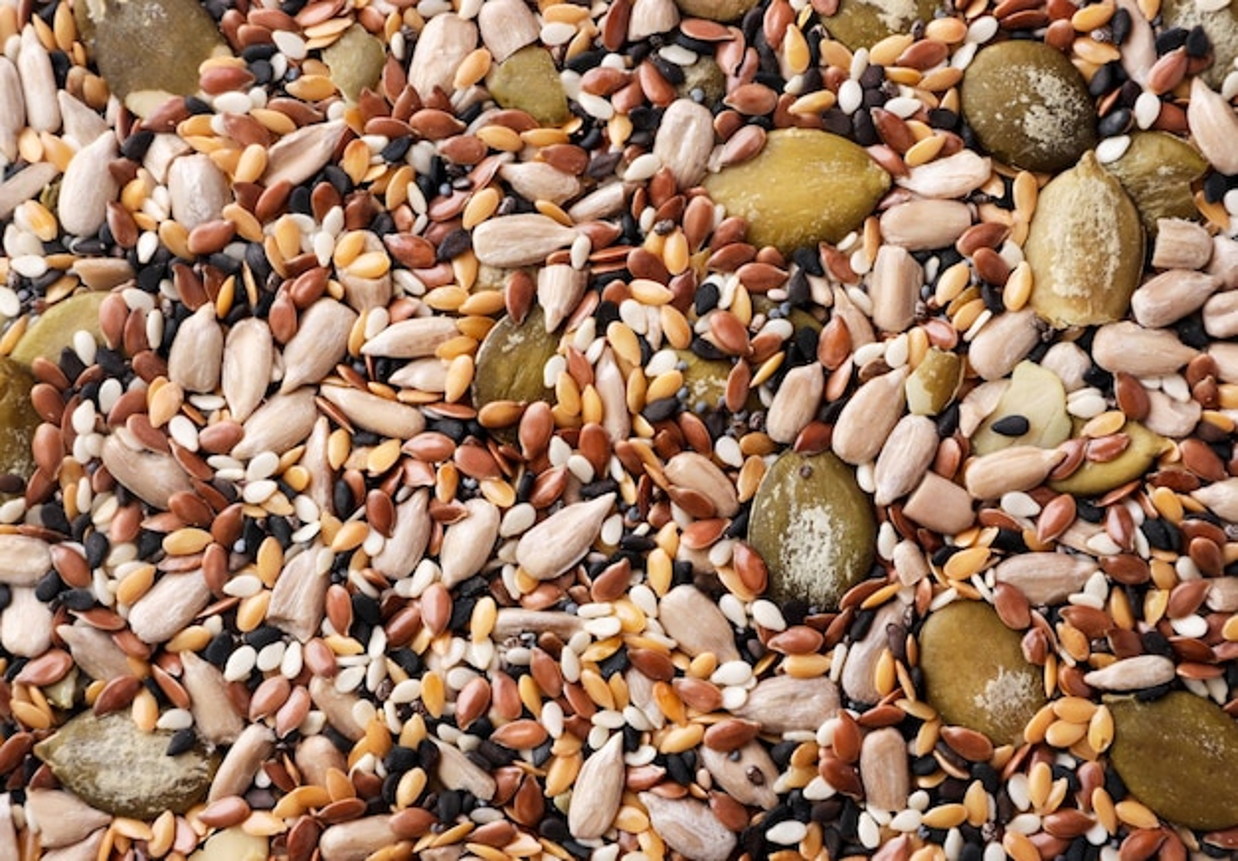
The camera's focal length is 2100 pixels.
Q1. Before I go further, how long is the pumpkin seed @ (801, 189)? Tell me briefly.
A1. Measured along its longest side, the pumpkin seed @ (801, 189) is about 1.4 cm.

Q2. Before I go further, how long is the green pumpkin seed @ (125, 766)? Tell me briefly.
A2. Measured along its longest side, the green pumpkin seed @ (125, 766) is about 1.4 cm.

Q3. Could you tell me the width of the green pumpkin seed @ (125, 766)? Tell me briefly.
A3. The width across the green pumpkin seed @ (125, 766) works out to 0.7 cm.

Q4. What width must the gripper clear to close on the pumpkin seed @ (801, 189)? Tell me briefly.
A4. A grasp on the pumpkin seed @ (801, 189) requires a jaw opening of about 0.9 cm.

